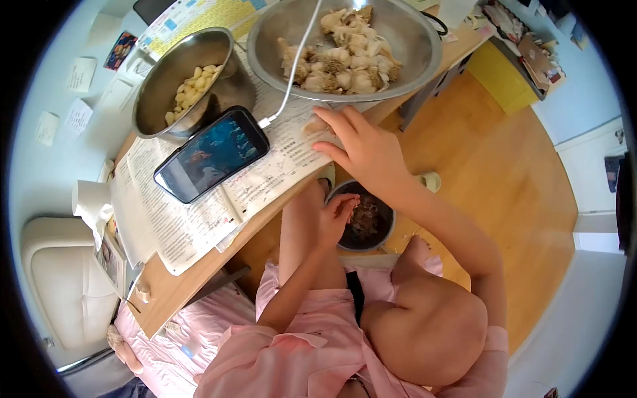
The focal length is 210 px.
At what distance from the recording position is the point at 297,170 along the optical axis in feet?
0.853

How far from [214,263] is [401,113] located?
1.065 metres

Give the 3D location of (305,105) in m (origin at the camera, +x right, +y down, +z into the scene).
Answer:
(-0.024, -0.146, 0.280)

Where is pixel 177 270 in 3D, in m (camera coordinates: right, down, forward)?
(-0.254, 0.119, 0.279)

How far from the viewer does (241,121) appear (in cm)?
21.0

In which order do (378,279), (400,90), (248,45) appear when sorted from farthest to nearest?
1. (378,279)
2. (248,45)
3. (400,90)

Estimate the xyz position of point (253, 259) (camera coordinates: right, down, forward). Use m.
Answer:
(-0.384, 0.317, 1.074)

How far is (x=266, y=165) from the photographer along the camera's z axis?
26.3 centimetres

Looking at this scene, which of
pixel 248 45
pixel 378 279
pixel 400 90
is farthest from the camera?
pixel 378 279

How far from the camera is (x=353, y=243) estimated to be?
81.1cm

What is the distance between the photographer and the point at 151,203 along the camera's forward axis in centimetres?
28.7

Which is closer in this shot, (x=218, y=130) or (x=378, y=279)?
(x=218, y=130)

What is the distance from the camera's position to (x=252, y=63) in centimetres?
21.5

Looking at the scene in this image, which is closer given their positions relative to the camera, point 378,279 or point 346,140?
point 346,140

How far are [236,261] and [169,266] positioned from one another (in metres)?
0.756

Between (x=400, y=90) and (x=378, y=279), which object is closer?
(x=400, y=90)

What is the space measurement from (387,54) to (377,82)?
66mm

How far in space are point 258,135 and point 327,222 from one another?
0.249 meters

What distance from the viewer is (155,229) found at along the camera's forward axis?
0.280m

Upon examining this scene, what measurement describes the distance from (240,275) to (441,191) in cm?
111.1

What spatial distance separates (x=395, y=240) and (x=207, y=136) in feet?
3.023

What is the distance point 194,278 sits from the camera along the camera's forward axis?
296mm

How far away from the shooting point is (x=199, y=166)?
0.230 meters
